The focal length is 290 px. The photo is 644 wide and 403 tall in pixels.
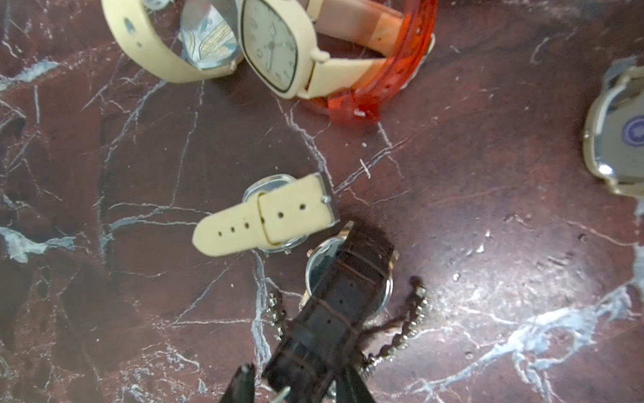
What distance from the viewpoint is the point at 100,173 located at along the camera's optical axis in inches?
6.48

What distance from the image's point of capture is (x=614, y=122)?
0.376ft

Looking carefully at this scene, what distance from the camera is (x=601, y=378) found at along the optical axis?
0.129 m

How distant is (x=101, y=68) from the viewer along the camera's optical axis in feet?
0.519

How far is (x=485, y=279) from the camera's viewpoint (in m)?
0.133

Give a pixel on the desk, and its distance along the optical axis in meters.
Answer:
(62, 269), 0.177 meters

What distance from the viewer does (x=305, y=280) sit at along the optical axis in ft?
0.484

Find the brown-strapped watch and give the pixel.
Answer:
(333,307)

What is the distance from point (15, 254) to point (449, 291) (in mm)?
281

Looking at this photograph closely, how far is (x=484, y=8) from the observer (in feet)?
0.408

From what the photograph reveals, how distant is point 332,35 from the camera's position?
0.123 meters

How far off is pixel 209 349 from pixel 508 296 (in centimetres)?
15.6

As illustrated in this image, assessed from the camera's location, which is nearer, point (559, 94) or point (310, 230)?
point (310, 230)

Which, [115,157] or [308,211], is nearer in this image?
[308,211]

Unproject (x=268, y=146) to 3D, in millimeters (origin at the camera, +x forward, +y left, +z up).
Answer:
(145, 28, 26)

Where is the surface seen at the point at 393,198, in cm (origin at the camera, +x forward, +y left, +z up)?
(13.7, -3.2, 0.1)

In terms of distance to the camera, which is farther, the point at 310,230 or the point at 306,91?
the point at 306,91

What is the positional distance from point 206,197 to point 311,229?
3.68 inches

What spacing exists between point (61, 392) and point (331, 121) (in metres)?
0.260
